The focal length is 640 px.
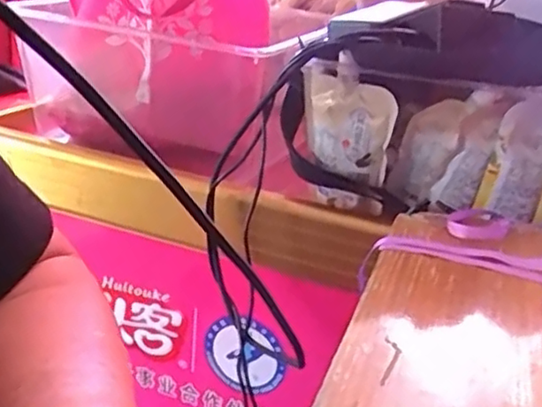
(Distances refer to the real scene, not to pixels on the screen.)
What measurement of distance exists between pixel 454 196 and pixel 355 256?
0.107 meters

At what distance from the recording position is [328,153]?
0.594 meters

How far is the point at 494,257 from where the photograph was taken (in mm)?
443

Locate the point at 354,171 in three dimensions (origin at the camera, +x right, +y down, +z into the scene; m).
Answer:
(0.076, -0.029, 0.584)

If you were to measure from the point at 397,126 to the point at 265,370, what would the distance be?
0.926ft

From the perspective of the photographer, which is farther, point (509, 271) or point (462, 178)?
point (462, 178)

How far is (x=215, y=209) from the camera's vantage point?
573 millimetres

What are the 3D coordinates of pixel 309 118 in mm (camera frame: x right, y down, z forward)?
(37, -81, 605)

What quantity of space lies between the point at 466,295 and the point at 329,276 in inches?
7.35

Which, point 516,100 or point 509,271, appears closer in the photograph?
point 509,271

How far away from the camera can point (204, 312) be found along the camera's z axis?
2.182ft

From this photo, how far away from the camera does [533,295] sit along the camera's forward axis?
39.4 centimetres

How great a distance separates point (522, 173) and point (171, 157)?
343mm

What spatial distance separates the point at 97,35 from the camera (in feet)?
2.171

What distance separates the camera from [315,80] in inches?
23.14

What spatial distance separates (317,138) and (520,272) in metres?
0.239

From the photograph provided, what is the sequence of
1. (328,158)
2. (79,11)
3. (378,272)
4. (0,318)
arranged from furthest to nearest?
(79,11)
(328,158)
(378,272)
(0,318)

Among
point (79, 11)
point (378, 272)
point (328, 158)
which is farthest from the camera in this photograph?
point (79, 11)

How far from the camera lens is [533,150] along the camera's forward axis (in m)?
0.551

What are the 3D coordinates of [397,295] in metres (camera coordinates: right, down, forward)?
(0.079, 0.057, 0.400)

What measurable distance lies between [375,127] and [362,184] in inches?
2.07

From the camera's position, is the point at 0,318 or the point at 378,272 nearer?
the point at 0,318

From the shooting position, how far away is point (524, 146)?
53.1cm
